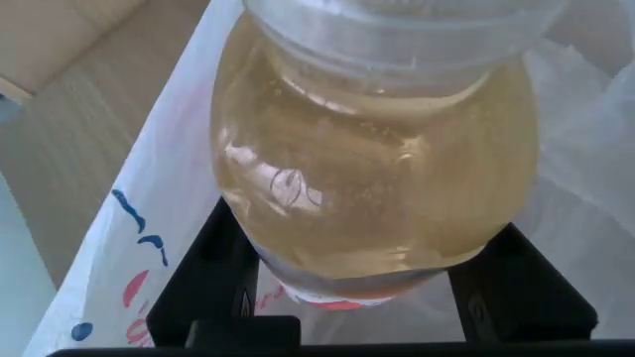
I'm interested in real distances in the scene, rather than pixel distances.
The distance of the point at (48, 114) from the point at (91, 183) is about 12.0 cm.
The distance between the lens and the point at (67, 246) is 27.0 cm.
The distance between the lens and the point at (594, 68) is 24.7 cm.
